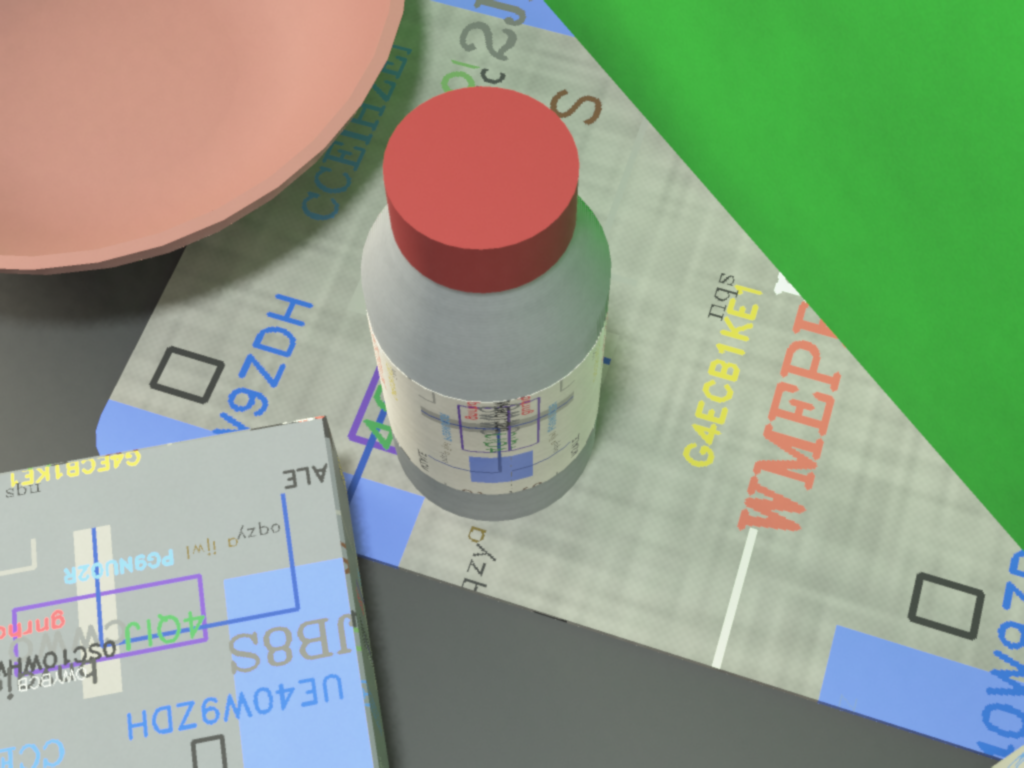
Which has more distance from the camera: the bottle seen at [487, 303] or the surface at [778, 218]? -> surface at [778, 218]
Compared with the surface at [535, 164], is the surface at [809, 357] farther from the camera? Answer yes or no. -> Yes
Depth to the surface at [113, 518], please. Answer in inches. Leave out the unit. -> 10.3
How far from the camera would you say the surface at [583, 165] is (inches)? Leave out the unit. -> 13.1
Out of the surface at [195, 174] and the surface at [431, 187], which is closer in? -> surface at [431, 187]
